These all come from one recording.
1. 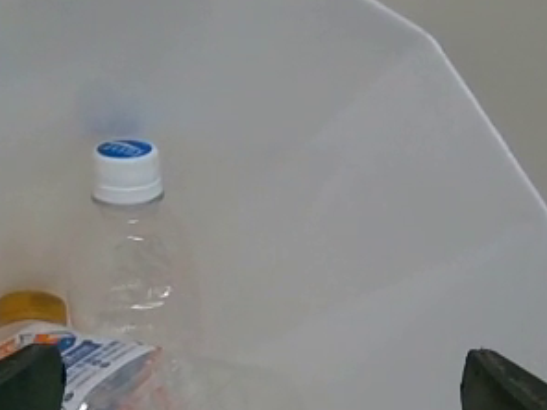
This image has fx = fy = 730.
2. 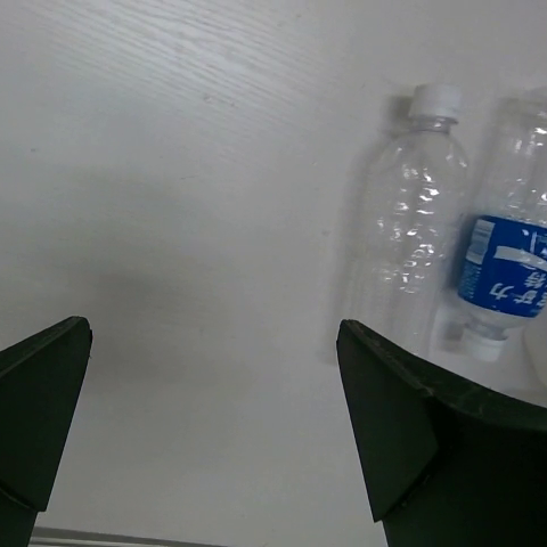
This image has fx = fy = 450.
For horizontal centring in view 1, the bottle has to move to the right.
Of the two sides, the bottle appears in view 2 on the right.
